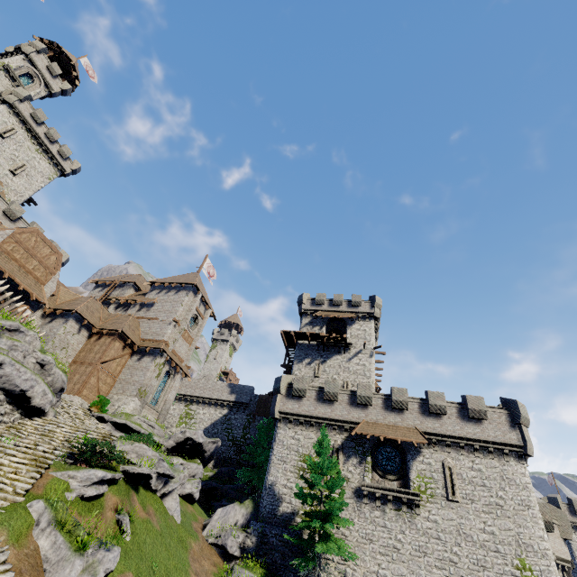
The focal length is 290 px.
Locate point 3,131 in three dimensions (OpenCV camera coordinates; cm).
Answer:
(-3724, -2053, 3766)

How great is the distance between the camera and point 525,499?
20.4 meters

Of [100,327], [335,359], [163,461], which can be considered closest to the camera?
[163,461]

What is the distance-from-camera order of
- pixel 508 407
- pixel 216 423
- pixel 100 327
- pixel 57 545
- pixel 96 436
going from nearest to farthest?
1. pixel 57 545
2. pixel 96 436
3. pixel 508 407
4. pixel 100 327
5. pixel 216 423

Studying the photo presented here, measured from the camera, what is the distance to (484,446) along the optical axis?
22.6 meters

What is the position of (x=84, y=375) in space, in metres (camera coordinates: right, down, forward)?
(-18.26, 7.78, 25.80)

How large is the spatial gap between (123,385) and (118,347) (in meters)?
3.70

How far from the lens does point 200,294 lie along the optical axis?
36.5m

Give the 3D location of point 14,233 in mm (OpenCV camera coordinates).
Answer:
(-21177, -4221, 22328)

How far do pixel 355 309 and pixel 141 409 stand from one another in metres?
27.6

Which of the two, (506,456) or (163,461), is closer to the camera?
(163,461)

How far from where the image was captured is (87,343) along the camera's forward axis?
92.9ft

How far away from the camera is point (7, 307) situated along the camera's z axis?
17.8 m

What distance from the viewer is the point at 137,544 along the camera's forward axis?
45.2 ft

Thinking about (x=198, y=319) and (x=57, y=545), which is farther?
(x=198, y=319)

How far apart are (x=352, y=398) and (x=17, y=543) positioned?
2277 cm

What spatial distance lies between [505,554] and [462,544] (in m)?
2.53

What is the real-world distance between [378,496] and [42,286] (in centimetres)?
3171

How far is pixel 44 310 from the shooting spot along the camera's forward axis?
88.4 ft

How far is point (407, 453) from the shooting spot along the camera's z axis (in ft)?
76.6

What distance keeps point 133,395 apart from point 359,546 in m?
22.2

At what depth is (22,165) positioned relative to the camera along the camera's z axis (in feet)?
131

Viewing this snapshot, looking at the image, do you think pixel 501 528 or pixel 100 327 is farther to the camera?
pixel 100 327
